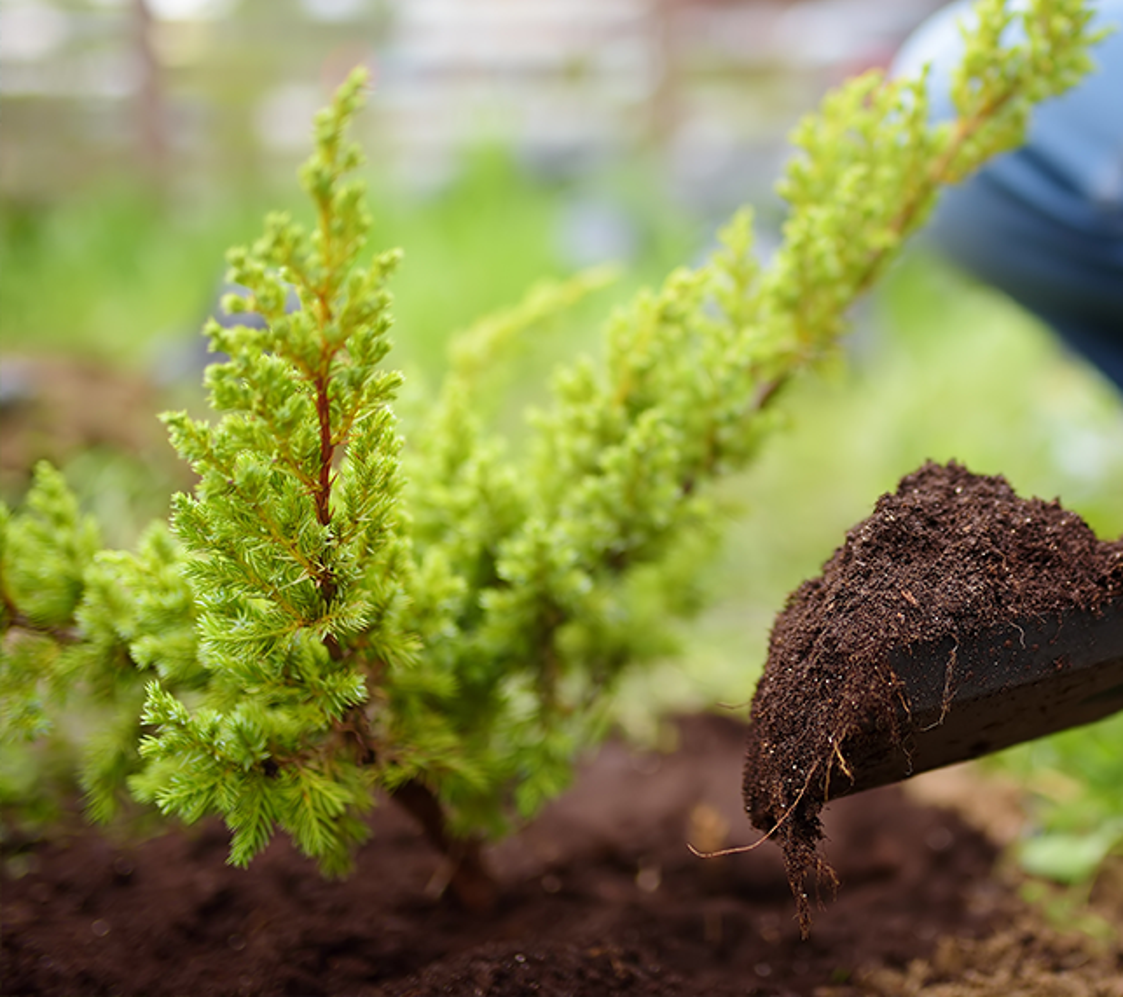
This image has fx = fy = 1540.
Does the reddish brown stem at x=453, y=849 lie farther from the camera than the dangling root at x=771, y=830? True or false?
True

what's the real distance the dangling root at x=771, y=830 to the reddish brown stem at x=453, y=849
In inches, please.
About 5.6 inches

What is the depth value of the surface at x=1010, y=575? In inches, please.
About 16.4 inches

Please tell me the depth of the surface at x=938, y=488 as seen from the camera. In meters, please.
About 0.437 meters

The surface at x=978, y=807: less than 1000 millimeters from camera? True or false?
True

